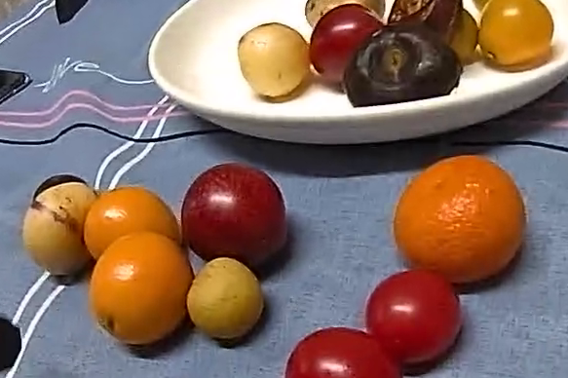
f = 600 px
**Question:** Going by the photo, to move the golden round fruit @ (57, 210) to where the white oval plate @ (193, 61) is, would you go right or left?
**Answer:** right

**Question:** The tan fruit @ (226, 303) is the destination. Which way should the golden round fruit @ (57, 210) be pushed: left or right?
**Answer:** right

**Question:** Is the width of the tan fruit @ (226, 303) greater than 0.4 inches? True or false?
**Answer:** true

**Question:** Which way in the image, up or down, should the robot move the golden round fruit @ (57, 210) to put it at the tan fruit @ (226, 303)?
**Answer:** down

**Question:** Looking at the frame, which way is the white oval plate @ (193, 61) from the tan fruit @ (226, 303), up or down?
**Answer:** up

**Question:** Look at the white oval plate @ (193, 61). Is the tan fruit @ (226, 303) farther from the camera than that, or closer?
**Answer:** closer

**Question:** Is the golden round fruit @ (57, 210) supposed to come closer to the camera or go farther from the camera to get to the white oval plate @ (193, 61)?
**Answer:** farther

